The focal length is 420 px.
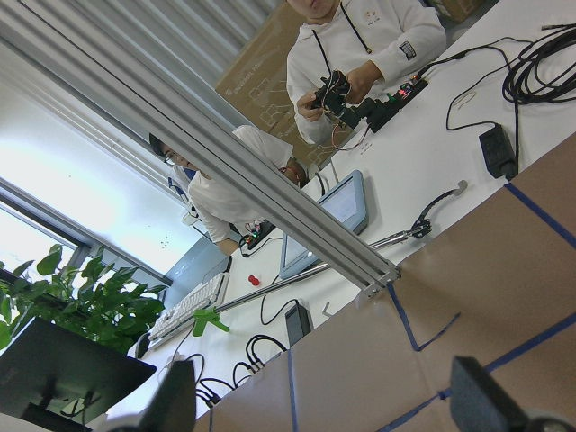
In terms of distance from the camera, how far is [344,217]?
1005 millimetres

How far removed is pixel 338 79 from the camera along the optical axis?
120.1 cm

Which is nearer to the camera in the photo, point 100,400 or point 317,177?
point 100,400

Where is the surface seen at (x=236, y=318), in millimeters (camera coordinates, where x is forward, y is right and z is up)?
(1183, -152, -289)

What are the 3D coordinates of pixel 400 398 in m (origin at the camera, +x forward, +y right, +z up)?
(0.555, 0.146, -0.242)

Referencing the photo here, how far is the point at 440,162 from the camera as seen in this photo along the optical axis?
2.974 feet

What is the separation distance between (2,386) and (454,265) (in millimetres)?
1140

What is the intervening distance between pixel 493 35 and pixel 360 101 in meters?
0.399

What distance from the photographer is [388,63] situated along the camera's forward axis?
4.373 feet

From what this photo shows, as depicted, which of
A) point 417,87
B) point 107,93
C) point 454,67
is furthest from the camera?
point 417,87

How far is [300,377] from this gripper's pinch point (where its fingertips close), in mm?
611

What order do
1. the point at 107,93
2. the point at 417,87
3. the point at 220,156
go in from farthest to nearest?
the point at 417,87 → the point at 220,156 → the point at 107,93

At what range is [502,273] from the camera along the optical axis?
0.549m

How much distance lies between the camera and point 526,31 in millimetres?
948

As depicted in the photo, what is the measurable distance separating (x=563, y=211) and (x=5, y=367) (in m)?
1.217

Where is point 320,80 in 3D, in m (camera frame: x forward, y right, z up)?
(1.515, 0.112, 0.490)

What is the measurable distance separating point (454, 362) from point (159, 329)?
1.513 meters

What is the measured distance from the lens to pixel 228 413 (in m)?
0.828

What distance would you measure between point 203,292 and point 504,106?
3.340 feet

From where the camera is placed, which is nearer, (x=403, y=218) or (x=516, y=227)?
(x=516, y=227)

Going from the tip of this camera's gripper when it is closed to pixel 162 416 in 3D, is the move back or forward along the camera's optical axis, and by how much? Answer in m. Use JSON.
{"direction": "back", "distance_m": 0.050}

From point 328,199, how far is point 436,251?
496mm

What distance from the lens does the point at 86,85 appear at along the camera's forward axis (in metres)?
0.484

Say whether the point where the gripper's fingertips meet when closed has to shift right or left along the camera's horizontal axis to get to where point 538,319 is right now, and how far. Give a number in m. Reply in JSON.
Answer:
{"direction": "right", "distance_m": 0.274}

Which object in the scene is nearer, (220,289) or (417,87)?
(417,87)

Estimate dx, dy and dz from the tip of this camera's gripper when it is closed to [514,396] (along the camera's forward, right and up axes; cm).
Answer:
(29.1, 23.1, -13.8)

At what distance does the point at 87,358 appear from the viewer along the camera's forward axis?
1.007 meters
